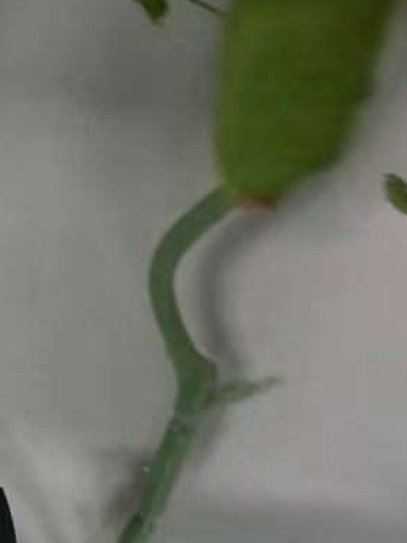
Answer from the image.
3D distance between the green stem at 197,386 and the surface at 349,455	32 mm
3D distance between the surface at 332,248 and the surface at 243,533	69 mm
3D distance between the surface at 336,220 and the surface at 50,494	93 mm
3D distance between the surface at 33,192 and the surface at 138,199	20 mm
